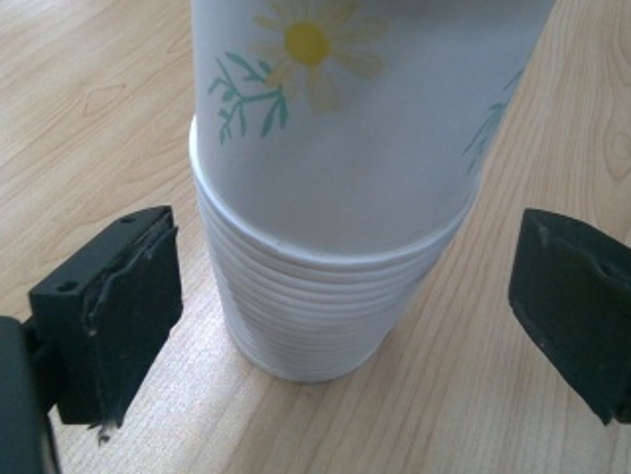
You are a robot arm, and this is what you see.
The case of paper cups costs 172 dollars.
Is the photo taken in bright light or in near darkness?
Bright light
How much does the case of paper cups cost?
The case of paper cups costs 172 dollars.
Could you work out the distance between the daisy-printed cup near (365,109) and the spot at pixel (12,48) in cm? Roughly is fine. Use a full sentence.
The 3D distance between the daisy-printed cup near (365,109) and the spot at pixel (12,48) comes to 28 cm.
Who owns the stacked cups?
The photo doesn't show who owns the cups, so I can't tell.
Tell me whether the spot at pixel (302,164) is closer to the camera than the spot at pixel (377,336).
Yes
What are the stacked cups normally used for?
Holding drinks
Could you check if the spot at pixel (131,66) is closer to the camera than 40 cm?
Yes
